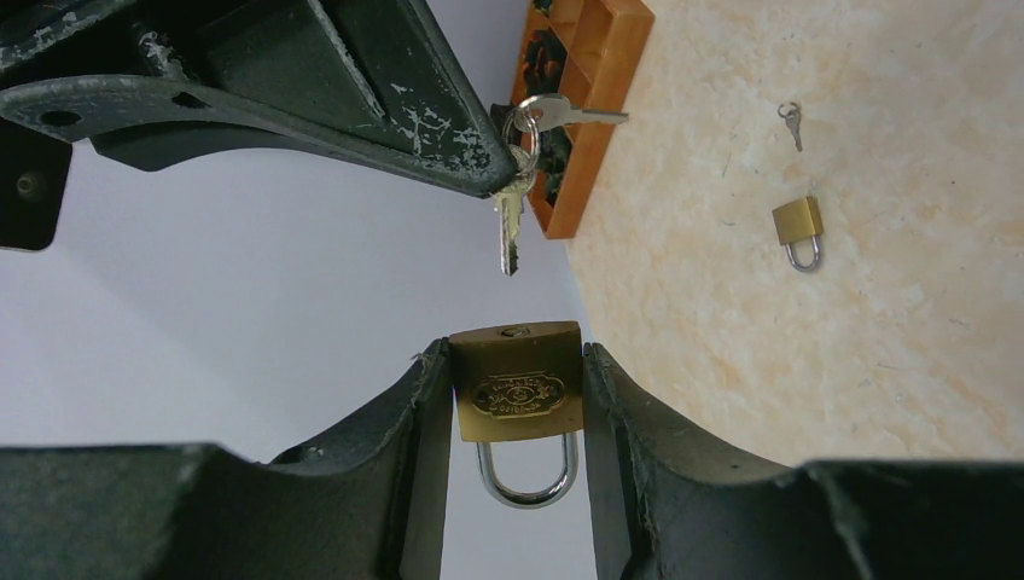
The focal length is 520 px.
Does a 8 cm opening suffice to grasp the padlock seen at (798, 216) across its width? Answer: yes
How long would the padlock seen at (798, 216) be if I held it up to a ruler? Answer: approx. 5.8 cm
Of the silver key seen at (556, 114) and the padlock seen at (798, 216), which sits deeper in the scene? Answer: the padlock
